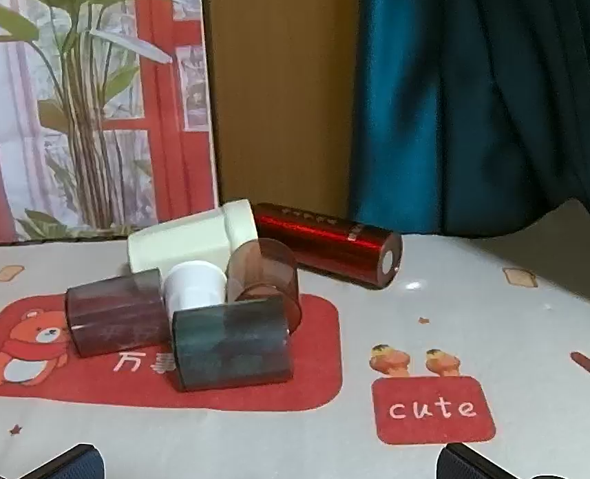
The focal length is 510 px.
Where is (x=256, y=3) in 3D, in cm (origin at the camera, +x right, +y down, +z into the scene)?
(-5.1, -33.7, 67.6)

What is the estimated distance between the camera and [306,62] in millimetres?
659

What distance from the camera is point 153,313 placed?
43.5cm

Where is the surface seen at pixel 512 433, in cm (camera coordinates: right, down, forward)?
(16.5, 13.9, 34.2)

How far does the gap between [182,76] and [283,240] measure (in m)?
0.388

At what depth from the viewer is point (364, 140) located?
2.013ft

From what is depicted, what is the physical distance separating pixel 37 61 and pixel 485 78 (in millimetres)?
664

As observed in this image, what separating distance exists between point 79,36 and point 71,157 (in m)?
0.210

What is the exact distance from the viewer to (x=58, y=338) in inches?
18.23

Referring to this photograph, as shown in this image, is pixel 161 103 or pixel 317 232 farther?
pixel 161 103

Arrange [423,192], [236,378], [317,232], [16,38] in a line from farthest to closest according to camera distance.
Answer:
[16,38] → [423,192] → [317,232] → [236,378]

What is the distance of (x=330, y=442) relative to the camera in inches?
13.50

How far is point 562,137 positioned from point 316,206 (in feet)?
1.173

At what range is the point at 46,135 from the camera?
788 mm

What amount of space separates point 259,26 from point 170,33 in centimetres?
16.3

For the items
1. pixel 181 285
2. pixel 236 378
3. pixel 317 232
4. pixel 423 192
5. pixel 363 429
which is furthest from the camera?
pixel 423 192

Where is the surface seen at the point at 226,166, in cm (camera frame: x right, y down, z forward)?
(-11.2, -12.2, 84.5)

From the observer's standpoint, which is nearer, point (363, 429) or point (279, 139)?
point (363, 429)

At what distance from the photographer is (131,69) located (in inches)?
30.33

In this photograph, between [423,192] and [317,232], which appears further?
[423,192]

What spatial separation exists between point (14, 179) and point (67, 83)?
0.199 m

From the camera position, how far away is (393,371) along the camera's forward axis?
1.357 feet

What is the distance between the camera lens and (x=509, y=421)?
0.353 m
